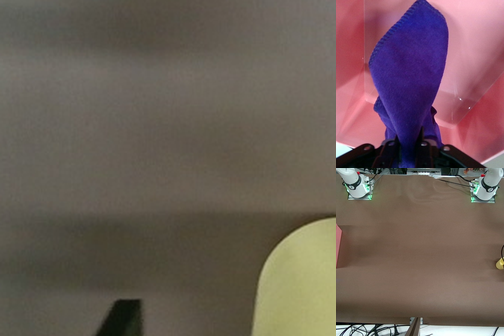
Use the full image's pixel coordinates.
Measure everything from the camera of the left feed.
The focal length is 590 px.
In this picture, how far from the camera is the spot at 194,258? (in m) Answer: 0.21 metres.
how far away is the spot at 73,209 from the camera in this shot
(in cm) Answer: 20 centimetres.
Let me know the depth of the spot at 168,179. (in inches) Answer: 8 inches.
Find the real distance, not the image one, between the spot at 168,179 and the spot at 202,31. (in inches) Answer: 2 inches.
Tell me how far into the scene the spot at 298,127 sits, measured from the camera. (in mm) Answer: 186 millimetres.
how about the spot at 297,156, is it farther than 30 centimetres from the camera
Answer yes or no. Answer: No.
